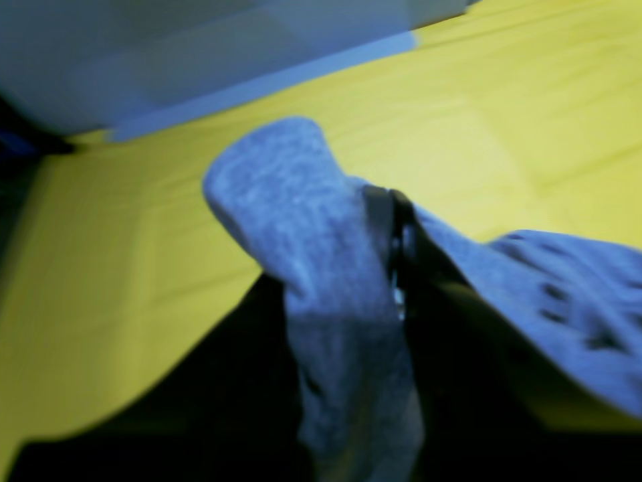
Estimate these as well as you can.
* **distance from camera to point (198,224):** 19 inches
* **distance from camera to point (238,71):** 24 inches
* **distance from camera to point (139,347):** 16 inches
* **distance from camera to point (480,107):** 18 inches
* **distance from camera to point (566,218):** 13 inches
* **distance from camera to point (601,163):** 14 inches
